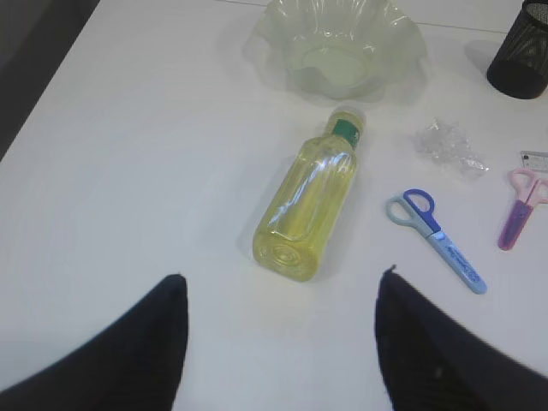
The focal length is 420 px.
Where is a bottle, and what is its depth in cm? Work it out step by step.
Location: (300, 218)
Edge pixels: (284, 178), (343, 201)
Apparent size = √((343 − 284)² + (201 − 178)²) = 63 px
True size ≈ 5.9 cm
Distance from the camera = focal length × true size / apparent size = 420 × 5.9 / 63 = 39.3 cm
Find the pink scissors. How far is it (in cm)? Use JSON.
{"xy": [529, 194], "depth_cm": 46.4}
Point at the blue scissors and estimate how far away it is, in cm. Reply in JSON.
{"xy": [421, 220], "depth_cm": 43.0}
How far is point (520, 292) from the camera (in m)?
0.393
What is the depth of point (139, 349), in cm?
8.3
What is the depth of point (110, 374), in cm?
7.2
